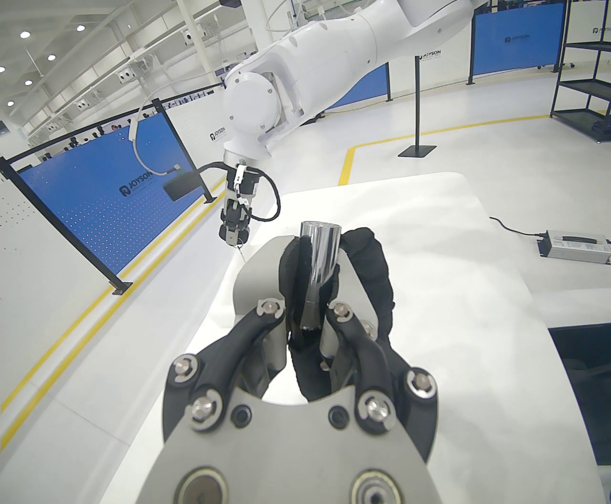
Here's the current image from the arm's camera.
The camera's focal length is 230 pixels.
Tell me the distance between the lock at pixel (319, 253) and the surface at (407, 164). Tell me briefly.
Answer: ~2.47 m
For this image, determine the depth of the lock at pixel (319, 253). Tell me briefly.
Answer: Maybe 0.10 m.
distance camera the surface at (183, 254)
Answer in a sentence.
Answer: Its depth is about 2.10 m.
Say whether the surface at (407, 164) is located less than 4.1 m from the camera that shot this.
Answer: Yep.
